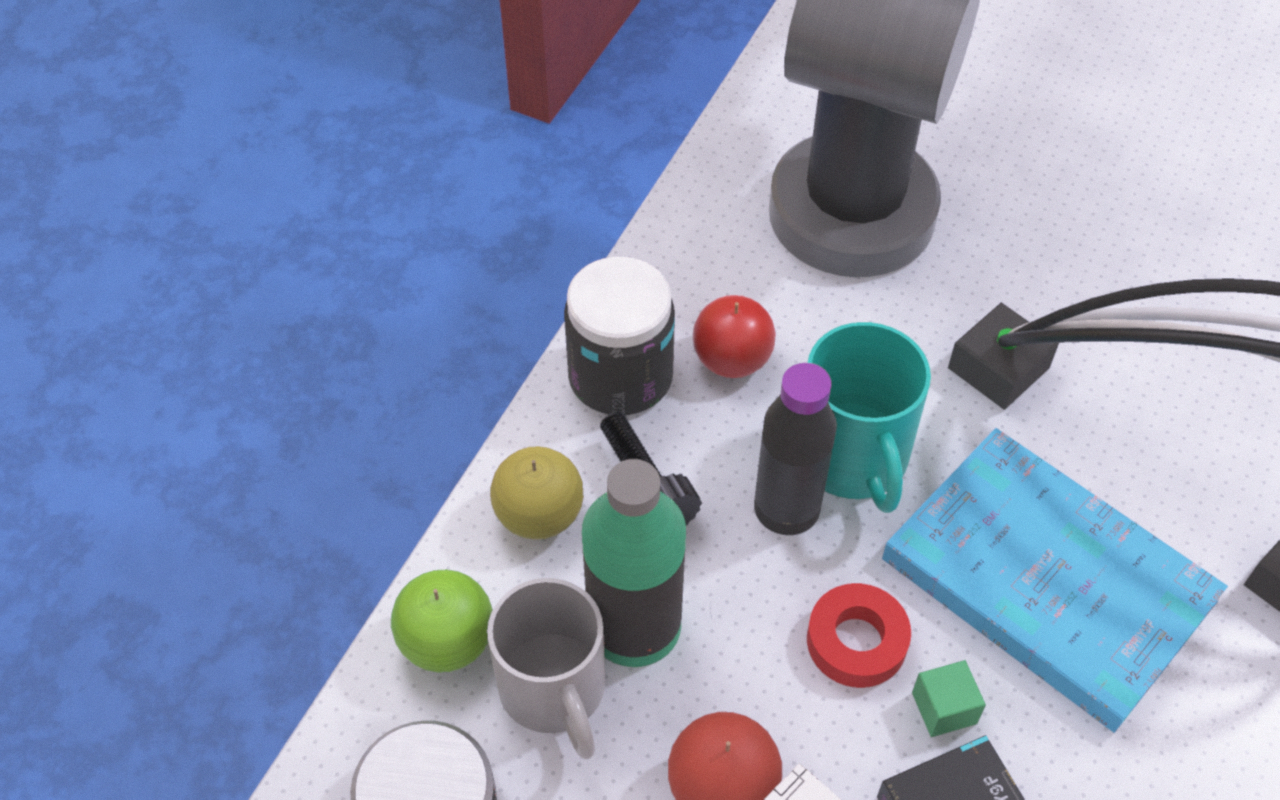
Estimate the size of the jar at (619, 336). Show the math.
True size ≈ 11.0 cm
Opposite edges: (619, 257), (619, 411)
Size in the image = 411 - 257 = 154 px
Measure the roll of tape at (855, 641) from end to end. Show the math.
True size ≈ 6.8 cm
Opposite edges: (842, 683), (874, 586)
Size in the image = √((874 - 842)² + (683 - 586)²) = 102 px
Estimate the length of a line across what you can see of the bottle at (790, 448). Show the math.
True size ≈ 4.5 cm
Opposite edges: (761, 444), (831, 454)
Size in the image = √((831 - 761)² + (454 - 444)²) = 71 px
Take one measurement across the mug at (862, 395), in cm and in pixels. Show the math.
True size ≈ 12.1 cm
Opposite edges: (837, 495), (881, 324)
Size in the image = √((881 - 837)² + (495 - 324)²) = 177 px
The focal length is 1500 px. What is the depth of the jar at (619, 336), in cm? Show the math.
Depth = focal length · true size / size in the image = 1500 · 11.0 / 154 = 107.1 cm
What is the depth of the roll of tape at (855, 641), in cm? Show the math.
Depth = focal length · true size / size in the image = 1500 · 6.8 / 102 = 100.0 cm
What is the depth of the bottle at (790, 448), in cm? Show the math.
Depth = focal length · true size / size in the image = 1500 · 4.5 / 71 = 95.1 cm
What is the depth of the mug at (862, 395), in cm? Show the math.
Depth = focal length · true size / size in the image = 1500 · 12.1 / 177 = 102.5 cm
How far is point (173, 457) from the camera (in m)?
1.859
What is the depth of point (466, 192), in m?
2.113
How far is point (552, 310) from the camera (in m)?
1.992
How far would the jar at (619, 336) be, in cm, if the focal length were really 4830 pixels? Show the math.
Depth = focal length · true size / size in the image = 4830 · 11.0 / 154 = 345.0 cm
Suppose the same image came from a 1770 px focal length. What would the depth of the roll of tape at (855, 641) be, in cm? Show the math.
Depth = focal length · true size / size in the image = 1770 · 6.8 / 102 = 118.0 cm
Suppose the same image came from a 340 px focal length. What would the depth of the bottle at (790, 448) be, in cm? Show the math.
Depth = focal length · true size / size in the image = 340 · 4.5 / 71 = 21.5 cm
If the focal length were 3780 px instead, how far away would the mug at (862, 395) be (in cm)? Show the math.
Depth = focal length · true size / size in the image = 3780 · 12.1 / 177 = 258.4 cm
